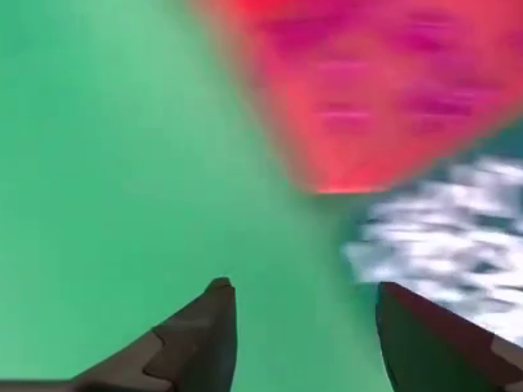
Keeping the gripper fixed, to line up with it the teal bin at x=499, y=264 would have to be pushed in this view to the left.
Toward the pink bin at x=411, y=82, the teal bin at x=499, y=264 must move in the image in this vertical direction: up.
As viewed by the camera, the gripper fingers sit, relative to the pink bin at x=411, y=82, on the left.
